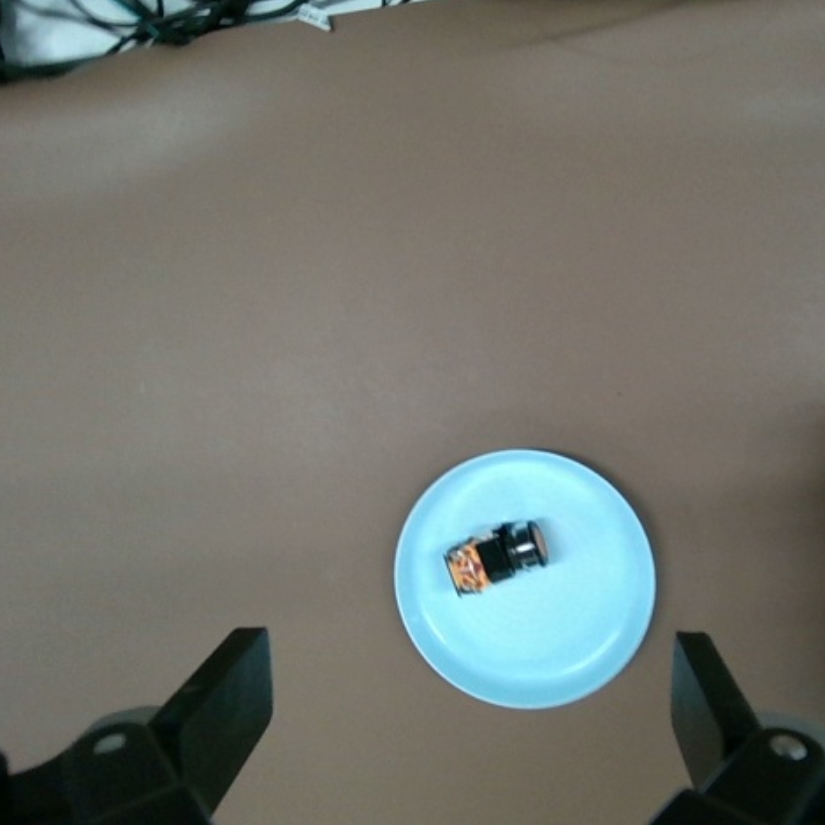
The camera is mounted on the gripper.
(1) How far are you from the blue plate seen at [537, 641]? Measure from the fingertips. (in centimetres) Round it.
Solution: Roughly 35 cm.
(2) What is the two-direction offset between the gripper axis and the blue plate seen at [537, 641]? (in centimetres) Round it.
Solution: Right 3 cm, down 13 cm.
